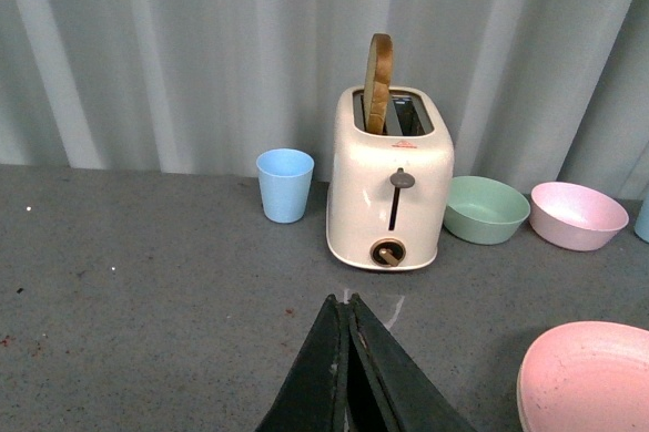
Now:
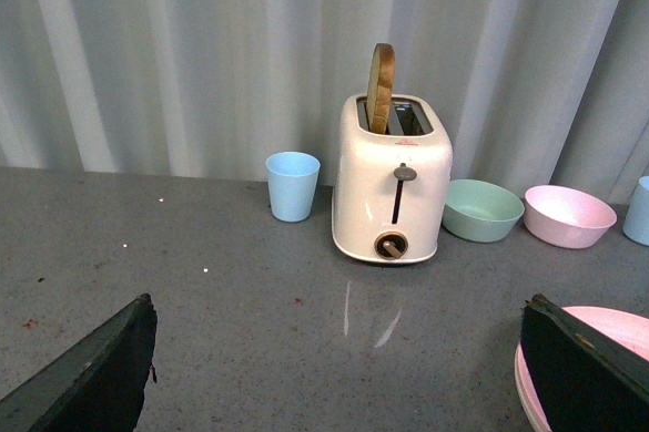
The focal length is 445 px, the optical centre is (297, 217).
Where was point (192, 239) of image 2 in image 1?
[180, 243]
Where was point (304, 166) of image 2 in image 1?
[297, 166]
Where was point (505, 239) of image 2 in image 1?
[509, 241]
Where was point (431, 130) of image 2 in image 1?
[431, 128]
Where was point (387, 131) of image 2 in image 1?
[384, 130]
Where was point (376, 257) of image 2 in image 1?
[372, 264]
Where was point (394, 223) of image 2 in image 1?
[391, 229]
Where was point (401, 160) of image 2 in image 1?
[398, 164]
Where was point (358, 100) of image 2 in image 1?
[355, 93]
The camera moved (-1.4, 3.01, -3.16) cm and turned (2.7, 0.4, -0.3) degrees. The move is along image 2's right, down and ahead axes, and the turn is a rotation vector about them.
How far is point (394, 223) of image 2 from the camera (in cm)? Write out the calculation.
Match in image 1: (391, 229)
Lens distortion: small
Corrected for the turn = (391, 229) rotated by (-2.7, -0.4, 0.3) degrees = (388, 250)
Parallax in y = 250 - 223 = 27 px
Pixels from centre = 250 - 217 = 33 px
Depth = (focal length × move down - pixels from centre × move ahead) / parallax = (445 × 3.01 - 33 × (-3.16)) / 27 = (1339.45 - (-104.28)) / 27 = 1443.73 / 27 = 53.5 cm
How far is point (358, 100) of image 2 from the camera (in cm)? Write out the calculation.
Match in image 1: (355, 93)
Lens distortion: small
Corrected for the turn = (355, 93) rotated by (-2.7, -0.4, 0.3) degrees = (352, 116)
Parallax in y = 116 - 100 = 16 px
Pixels from centre = 116 - 217 = -101 px
Depth = (focal length × move down - pixels from centre × move ahead) / parallax = (445 × 3.01 - (-101) × (-3.16)) / 16 = (1339.45 - 319.16) / 16 = 1020.29 / 16 = 63.8 cm
